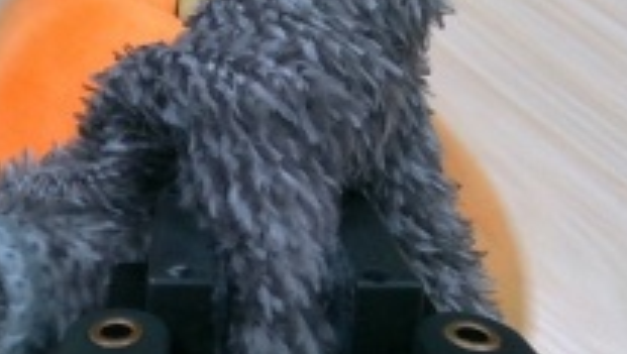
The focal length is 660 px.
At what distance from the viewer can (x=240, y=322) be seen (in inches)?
2.89

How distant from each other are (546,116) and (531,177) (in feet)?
0.111

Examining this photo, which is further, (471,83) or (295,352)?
(471,83)

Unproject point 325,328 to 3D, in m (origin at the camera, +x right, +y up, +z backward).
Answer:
(0.001, -0.017, -0.075)

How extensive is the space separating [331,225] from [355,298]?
0.011 m

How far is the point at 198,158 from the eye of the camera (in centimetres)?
7.9

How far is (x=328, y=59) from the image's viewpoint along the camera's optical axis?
8.2cm

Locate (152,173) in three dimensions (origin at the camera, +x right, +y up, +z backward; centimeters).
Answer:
(-2.2, 0.0, -8.8)

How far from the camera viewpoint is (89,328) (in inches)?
2.59

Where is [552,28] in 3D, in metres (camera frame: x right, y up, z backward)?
(0.103, 0.065, -0.314)

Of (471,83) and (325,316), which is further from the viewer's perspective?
(471,83)

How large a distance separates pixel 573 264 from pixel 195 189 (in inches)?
7.32

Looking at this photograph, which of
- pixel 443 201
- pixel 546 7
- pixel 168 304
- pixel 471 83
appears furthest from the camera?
pixel 546 7

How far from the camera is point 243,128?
0.257ft

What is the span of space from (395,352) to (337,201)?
2.0 cm

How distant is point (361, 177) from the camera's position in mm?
91

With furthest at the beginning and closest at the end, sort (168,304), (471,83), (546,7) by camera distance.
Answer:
1. (546,7)
2. (471,83)
3. (168,304)

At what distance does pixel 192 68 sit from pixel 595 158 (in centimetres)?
22.1

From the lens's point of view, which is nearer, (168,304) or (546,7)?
(168,304)

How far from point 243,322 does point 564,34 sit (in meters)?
0.275

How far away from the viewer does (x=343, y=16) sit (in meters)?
0.085

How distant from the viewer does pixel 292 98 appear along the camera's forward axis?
79 mm

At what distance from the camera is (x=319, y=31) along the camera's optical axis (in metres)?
0.083
